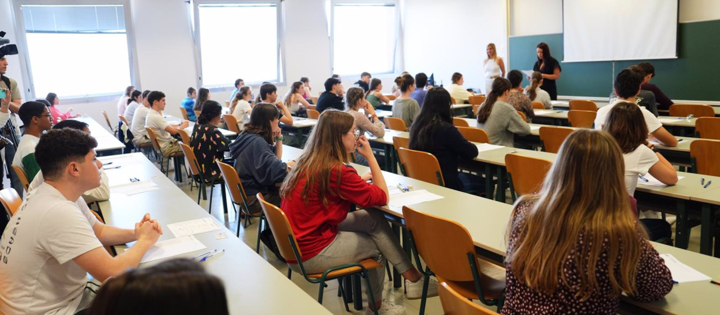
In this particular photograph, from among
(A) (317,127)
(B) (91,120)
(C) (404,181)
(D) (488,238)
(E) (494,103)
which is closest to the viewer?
(D) (488,238)

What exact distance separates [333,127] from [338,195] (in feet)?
1.13

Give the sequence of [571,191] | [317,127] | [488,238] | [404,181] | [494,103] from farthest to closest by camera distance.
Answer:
[494,103]
[404,181]
[317,127]
[488,238]
[571,191]

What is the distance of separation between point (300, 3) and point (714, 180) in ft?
35.1

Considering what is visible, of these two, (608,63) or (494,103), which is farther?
(608,63)

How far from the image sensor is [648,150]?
9.31 feet

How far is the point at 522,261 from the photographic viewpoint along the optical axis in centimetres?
163

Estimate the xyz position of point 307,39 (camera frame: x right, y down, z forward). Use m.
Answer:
(-1.22, -2.75, 12.74)

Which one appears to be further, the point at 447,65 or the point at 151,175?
the point at 447,65

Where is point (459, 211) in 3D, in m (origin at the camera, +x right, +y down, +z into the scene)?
(0.49, 0.27, 2.67)

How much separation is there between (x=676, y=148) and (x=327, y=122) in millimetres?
2837

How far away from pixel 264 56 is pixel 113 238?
34.4ft

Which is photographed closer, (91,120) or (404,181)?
(404,181)

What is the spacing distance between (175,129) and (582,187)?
18.4 ft

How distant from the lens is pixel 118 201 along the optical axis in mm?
3162

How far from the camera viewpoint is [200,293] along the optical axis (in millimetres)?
764

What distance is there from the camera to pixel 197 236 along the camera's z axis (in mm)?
2494

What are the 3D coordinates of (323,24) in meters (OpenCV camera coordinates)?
(-0.87, -3.15, 12.86)

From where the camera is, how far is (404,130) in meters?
6.27

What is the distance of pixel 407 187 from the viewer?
10.4 ft

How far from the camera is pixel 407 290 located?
319 cm

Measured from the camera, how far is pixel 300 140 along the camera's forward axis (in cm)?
714

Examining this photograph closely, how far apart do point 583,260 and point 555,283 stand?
4.1 inches
